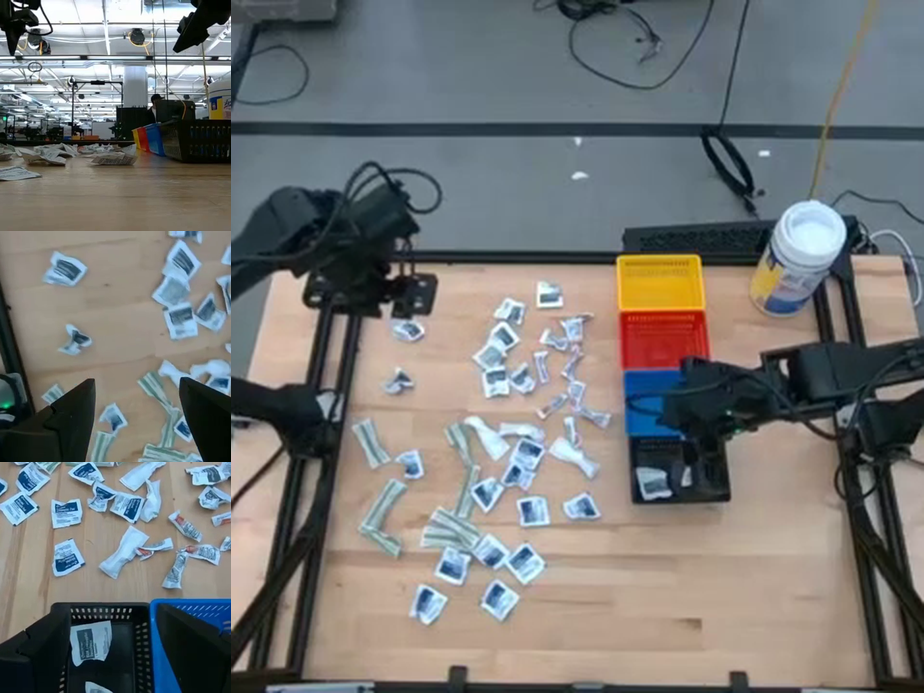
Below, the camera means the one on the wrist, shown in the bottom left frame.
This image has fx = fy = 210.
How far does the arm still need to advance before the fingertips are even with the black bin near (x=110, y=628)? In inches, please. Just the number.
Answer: 5
